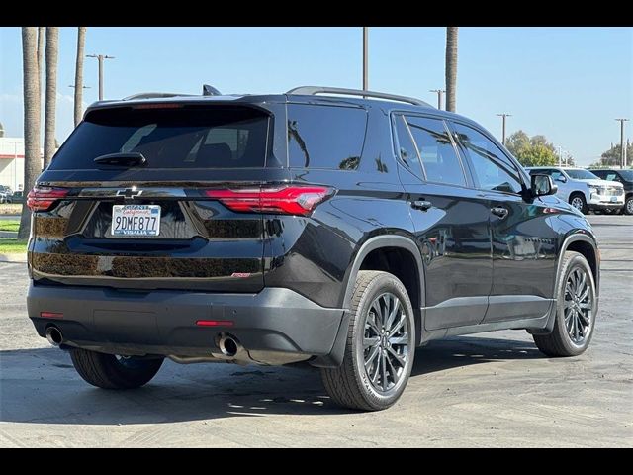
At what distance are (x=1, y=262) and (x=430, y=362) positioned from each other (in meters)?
13.2

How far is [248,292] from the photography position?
6.10 m

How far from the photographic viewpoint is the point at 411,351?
7.16 meters

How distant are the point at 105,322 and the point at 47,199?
35.6 inches

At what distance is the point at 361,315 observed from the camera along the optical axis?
6.57 metres

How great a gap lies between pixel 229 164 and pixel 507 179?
300 centimetres

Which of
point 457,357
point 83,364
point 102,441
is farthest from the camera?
point 457,357

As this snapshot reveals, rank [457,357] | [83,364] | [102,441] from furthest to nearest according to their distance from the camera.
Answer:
1. [457,357]
2. [83,364]
3. [102,441]

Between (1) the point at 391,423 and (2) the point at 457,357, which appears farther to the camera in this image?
(2) the point at 457,357

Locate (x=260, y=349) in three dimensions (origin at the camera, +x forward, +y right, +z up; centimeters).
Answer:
(614, -31, -62)

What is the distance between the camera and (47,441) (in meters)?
6.02

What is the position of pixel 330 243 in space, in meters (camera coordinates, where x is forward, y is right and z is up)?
(6.32, 0.08, -0.04)

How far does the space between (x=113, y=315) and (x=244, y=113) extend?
139cm

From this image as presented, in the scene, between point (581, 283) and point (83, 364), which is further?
point (581, 283)

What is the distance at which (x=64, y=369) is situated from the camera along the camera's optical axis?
8.54 metres

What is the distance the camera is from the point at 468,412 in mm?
6859

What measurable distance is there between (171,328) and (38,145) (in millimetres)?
21993

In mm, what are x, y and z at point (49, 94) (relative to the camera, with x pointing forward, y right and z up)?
(32406, -7818, 4192)

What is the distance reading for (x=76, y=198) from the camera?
21.6 ft

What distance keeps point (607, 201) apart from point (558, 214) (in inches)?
1258

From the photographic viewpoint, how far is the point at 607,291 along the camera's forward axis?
47.2 feet

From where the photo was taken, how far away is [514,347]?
983 centimetres

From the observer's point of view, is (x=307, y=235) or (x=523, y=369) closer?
(x=307, y=235)
